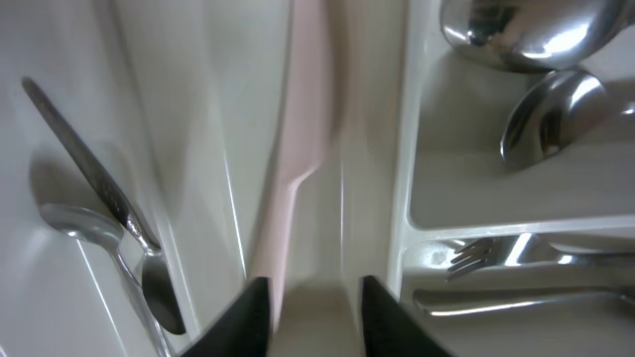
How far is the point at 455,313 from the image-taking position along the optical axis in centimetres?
18.5

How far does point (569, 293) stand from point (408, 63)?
6.69 inches

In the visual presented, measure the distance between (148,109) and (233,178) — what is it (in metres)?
0.048

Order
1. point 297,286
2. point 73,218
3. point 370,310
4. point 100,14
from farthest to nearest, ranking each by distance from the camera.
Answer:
point 297,286 → point 73,218 → point 100,14 → point 370,310

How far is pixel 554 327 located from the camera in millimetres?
183

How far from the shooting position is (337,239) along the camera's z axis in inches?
6.83

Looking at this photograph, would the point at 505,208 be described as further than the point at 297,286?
No

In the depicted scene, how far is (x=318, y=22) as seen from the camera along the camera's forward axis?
0.424ft

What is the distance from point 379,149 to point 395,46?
4.5 cm

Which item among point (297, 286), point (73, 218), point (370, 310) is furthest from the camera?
point (297, 286)

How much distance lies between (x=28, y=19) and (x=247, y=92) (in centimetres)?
8.8

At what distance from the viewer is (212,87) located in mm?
138

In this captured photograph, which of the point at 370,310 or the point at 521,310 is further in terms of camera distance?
the point at 521,310

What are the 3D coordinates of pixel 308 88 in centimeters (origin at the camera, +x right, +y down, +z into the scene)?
(-0.4, -3.9, 14.1)

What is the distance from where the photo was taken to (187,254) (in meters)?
0.170

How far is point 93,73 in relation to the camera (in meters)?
0.134

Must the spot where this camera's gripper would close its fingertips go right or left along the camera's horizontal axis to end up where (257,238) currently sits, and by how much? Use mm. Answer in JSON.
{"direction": "left", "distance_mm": 31}

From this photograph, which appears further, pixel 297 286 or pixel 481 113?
pixel 297 286

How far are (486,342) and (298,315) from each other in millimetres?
107

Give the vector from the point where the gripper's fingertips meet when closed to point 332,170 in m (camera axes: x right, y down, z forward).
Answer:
(0.008, -0.038, 0.061)

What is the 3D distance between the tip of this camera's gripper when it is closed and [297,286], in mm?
95

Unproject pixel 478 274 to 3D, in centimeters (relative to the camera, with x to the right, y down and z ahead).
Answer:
(9.4, 5.6, 18.8)

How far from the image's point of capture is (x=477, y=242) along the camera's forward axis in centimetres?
17.9

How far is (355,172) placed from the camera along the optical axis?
15.6cm

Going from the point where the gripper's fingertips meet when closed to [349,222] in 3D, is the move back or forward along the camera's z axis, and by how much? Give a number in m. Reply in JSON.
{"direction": "forward", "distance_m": 0.072}

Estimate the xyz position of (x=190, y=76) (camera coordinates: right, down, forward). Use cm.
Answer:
(-5.4, -4.3, 13.5)

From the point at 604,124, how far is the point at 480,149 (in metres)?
0.058
